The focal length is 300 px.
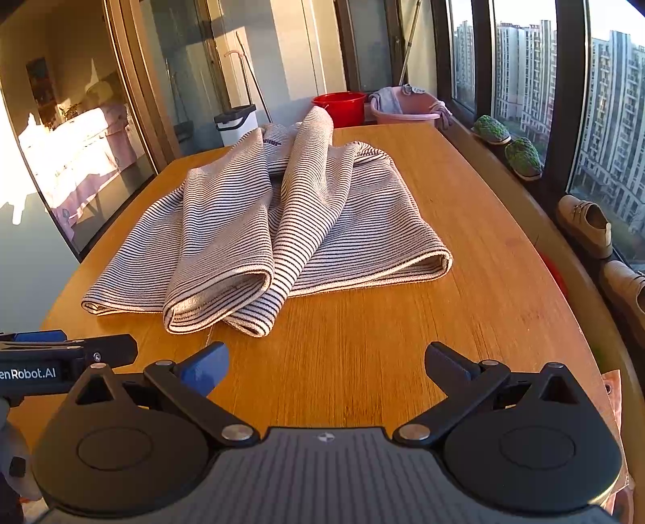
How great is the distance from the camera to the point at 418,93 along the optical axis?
153.6cm

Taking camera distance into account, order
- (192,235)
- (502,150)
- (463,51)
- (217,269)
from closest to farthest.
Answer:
(217,269) < (192,235) < (502,150) < (463,51)

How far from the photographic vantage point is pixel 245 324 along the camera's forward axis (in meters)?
0.175

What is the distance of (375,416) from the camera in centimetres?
14.5

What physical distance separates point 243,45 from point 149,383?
2.194 metres

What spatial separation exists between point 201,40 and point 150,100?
0.874 m

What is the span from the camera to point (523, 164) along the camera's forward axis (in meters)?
0.846

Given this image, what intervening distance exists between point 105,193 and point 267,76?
1285mm

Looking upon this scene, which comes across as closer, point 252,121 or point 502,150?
point 502,150

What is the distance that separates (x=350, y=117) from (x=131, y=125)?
1406 mm

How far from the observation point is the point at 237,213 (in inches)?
9.04

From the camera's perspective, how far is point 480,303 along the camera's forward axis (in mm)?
184

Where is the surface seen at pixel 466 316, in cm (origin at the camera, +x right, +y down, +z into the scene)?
(8.9, 2.6, 18.0)

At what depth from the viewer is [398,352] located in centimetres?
17.1

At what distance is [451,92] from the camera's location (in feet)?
5.480

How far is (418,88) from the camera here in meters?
1.563

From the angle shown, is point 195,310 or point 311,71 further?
point 311,71

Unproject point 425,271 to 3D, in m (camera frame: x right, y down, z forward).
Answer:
(0.067, -0.003, 0.201)

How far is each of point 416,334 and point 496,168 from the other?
1.154 metres

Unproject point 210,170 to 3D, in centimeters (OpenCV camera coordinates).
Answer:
(-11.3, -10.1, 26.4)

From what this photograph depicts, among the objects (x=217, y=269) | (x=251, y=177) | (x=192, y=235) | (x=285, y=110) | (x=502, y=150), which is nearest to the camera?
(x=217, y=269)

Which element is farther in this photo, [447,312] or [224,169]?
[224,169]

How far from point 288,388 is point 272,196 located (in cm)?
15.8
